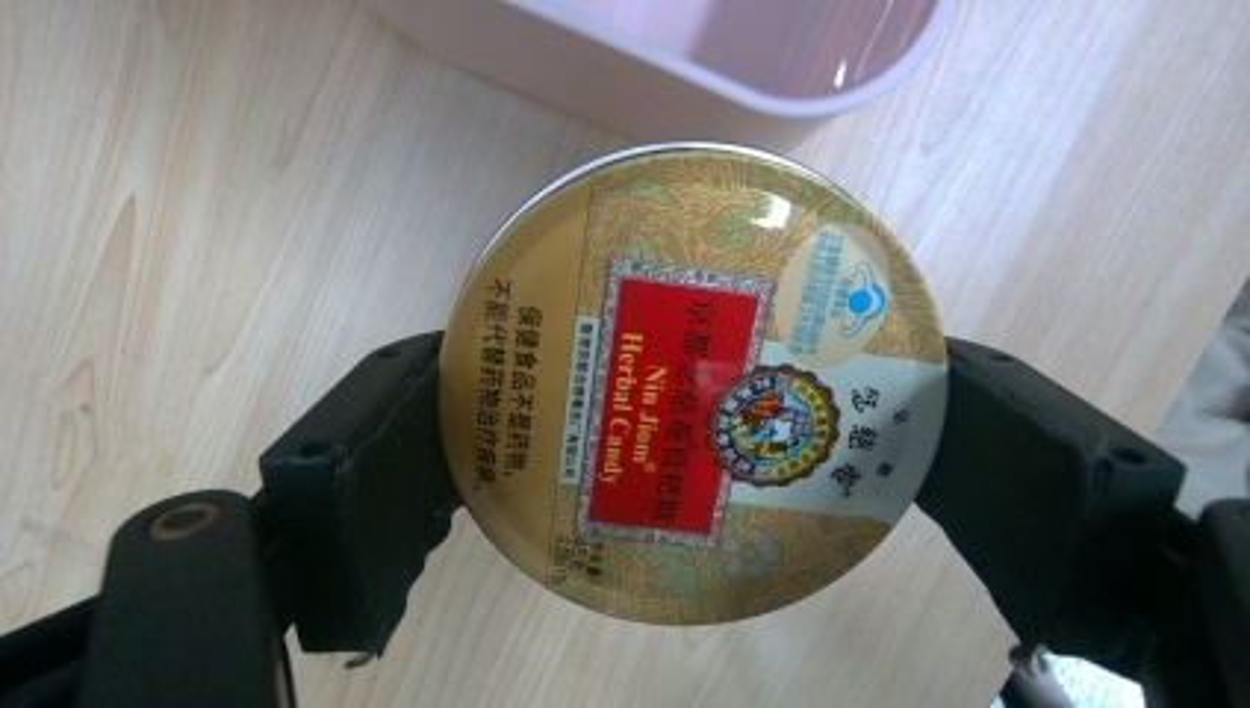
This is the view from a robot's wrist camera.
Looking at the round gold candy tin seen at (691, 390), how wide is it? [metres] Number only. 0.069
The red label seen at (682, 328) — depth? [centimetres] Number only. 8.3
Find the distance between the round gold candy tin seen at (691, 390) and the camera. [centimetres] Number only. 8.5
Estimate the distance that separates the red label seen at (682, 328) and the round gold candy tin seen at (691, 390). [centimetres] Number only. 0.9
